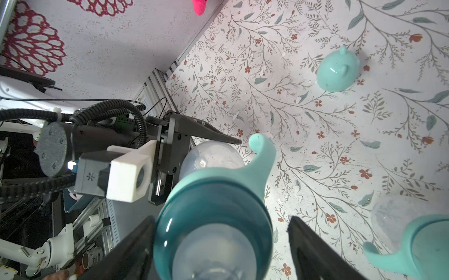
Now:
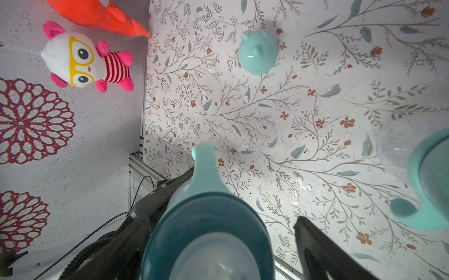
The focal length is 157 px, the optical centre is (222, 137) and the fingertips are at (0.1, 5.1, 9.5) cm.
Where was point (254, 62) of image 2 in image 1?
[332, 77]
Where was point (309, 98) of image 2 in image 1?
[350, 136]
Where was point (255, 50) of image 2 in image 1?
[343, 68]
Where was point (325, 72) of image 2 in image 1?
[377, 127]
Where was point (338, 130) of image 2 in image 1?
[354, 174]
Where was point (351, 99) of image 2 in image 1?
[381, 159]
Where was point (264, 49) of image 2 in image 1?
[348, 73]
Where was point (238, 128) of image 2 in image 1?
[274, 118]
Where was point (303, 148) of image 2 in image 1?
[317, 168]
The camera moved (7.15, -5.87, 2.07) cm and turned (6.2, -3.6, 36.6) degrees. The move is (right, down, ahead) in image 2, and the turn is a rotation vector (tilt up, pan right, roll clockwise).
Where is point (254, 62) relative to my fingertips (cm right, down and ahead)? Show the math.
Same point in image 1: (332, 77)
Lens distortion: small, but non-square pixels can throw off triangulation
Depth ≈ 27.1 cm
Right of the camera ≈ 5.4 cm
Down from the camera ≈ -12.0 cm
From the fingertips = (right, down, depth) - fingertips = (5.4, -12.0, 27.1) - (0.1, 5.1, 9.5) = (5.3, -17.1, 17.6) cm
Between the fingers? no
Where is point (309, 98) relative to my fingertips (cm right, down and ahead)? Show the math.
Same point in image 1: (350, 136)
Lens distortion: small
Without the rotation = (350, 136) rotated by (-6.2, 3.6, -36.6) degrees = (342, 71)
Parallax in x = 342 - 309 = 33 px
Pixels from centre = 342 - 222 = 120 px
Depth = (focal length × move right - pixels from centre × move ahead) / parallax = (157 × 7.15 - 120 × 2.07) / 33 = (1122.55 - 248.4) / 33 = 874.15 / 33 = 26.5 cm
Right of the camera ≈ 14.7 cm
Down from the camera ≈ -6.1 cm
From the fingertips = (right, down, depth) - fingertips = (14.7, -6.1, 26.5) - (0.1, 5.1, 9.5) = (14.6, -11.2, 17.0) cm
Between the fingers? no
